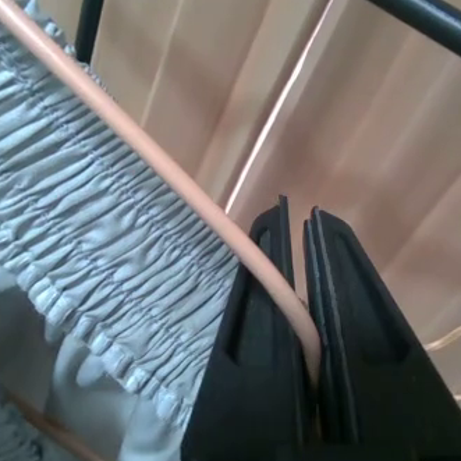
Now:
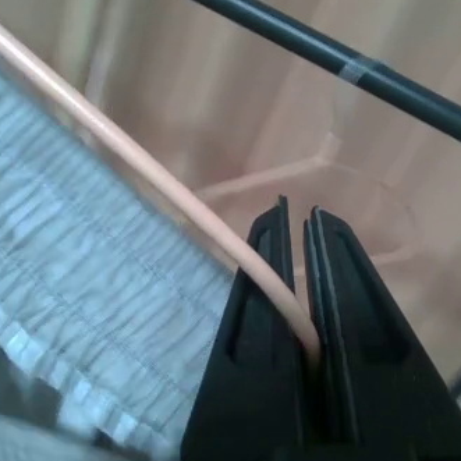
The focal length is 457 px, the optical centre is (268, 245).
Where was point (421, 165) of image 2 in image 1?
out of view
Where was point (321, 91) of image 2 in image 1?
out of view
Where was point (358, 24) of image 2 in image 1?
out of view
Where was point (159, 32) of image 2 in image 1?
[372, 85]
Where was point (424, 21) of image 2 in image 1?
out of view
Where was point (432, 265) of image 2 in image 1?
out of view
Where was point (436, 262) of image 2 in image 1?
out of view
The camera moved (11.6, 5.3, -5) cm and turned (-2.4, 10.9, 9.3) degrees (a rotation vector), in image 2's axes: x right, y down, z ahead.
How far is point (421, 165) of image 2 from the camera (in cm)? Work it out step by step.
Match in image 1: out of view, so can't triangulate
Depth by eye ≈ 54.0 cm
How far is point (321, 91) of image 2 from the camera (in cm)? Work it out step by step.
Match in image 1: out of view, so can't triangulate
Depth by eye ≈ 52.2 cm
